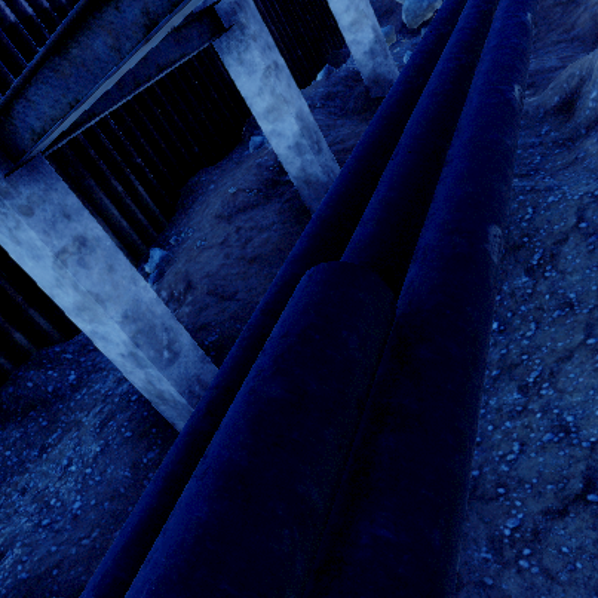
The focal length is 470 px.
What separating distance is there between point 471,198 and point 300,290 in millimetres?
2145

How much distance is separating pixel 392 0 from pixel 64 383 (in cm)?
2192

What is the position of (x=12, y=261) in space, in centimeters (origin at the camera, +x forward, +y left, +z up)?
(795, 513, 66)

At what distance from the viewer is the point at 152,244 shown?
10759 millimetres

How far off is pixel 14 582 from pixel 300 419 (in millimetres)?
4393

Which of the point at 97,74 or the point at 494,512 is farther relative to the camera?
the point at 494,512

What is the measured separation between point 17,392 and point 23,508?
249cm

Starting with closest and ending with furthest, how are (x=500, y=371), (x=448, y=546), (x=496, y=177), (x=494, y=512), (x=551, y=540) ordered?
(x=448, y=546) < (x=551, y=540) < (x=494, y=512) < (x=496, y=177) < (x=500, y=371)

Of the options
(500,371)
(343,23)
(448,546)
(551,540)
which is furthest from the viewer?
(343,23)

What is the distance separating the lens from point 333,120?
39.9 feet

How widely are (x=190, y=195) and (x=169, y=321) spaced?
7.24 meters

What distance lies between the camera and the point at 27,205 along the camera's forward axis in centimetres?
395

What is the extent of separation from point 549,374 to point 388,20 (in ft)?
69.0

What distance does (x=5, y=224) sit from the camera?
158 inches

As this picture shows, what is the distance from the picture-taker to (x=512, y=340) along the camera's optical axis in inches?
236

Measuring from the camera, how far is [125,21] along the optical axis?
9.36 feet

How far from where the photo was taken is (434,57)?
10.2 metres

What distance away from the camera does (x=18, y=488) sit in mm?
5787

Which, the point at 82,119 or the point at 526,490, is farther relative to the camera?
the point at 82,119

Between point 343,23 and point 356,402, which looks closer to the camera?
point 356,402

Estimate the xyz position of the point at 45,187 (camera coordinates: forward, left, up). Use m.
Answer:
(4.12, 2.31, 1.00)

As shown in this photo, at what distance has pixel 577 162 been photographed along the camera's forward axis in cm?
782

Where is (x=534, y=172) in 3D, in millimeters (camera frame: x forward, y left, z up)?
(8209, -3598, 1914)
